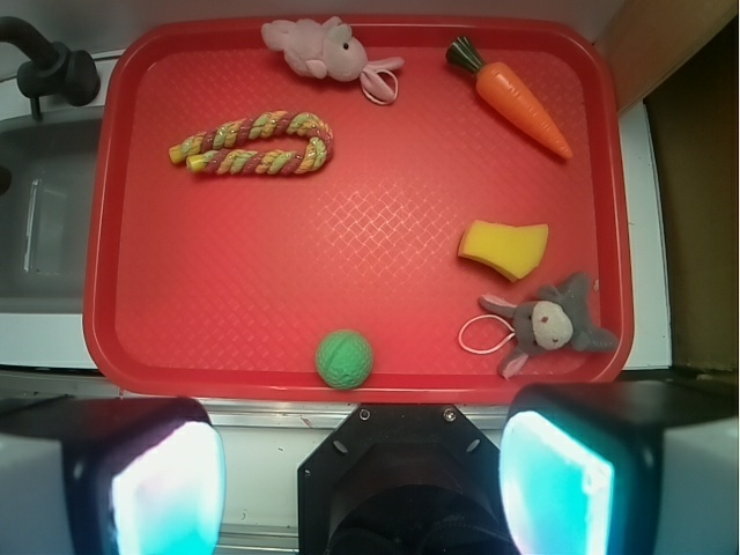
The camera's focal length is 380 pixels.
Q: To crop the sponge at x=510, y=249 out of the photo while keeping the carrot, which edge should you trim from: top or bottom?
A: Bottom.
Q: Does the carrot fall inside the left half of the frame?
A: No.
